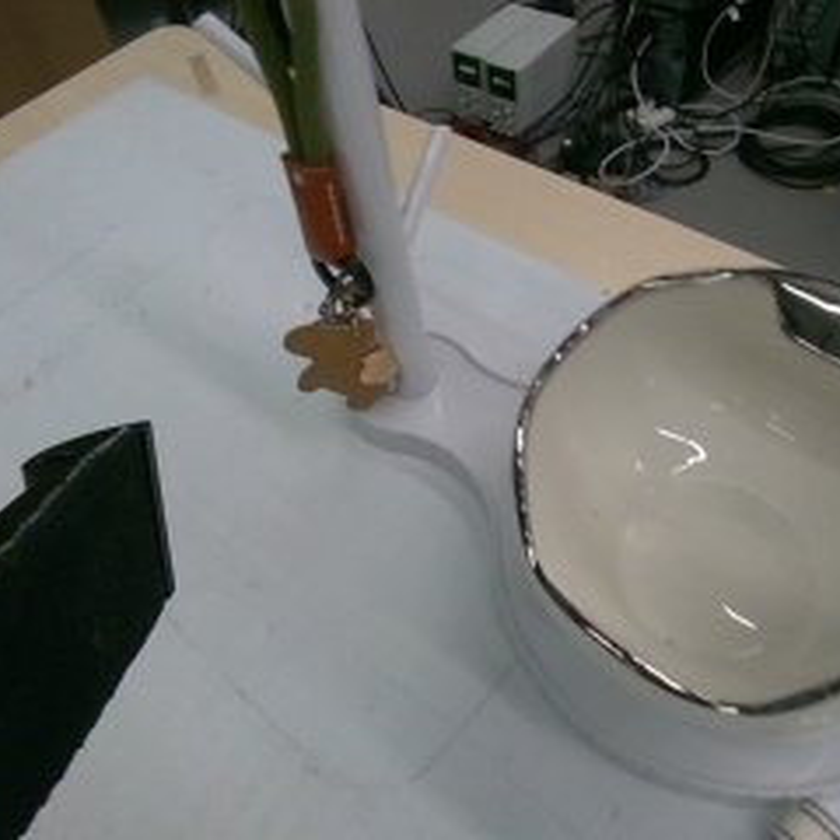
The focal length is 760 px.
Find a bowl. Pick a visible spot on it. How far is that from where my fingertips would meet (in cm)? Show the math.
Where the fingertips would meet: pixel (504, 463), depth: about 11.2 cm
Bowl: pixel (729, 656), depth: about 25.1 cm
Ahead = object depth - fingertip depth = 25.1 - 11.2 = 13.9 cm
Right of the fingertips: about 8.6 cm
Down from the fingertips: about 7.2 cm
Distance = sqrt(ahead^2 + right^2 + down^2) = sqrt(13.9^2 + 8.6^2 + 7.2^2) = 17.9 cm
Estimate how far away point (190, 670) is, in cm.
28.4
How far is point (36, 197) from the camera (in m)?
0.47
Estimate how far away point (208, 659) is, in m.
0.28
